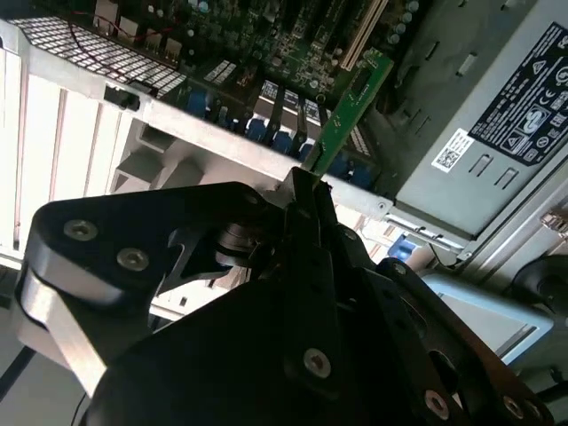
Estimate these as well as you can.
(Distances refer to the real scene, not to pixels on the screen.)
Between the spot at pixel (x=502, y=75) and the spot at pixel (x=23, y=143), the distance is 462 millimeters.
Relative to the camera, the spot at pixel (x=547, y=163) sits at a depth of 207 millimeters.
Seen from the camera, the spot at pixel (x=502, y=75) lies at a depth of 185 millimeters.
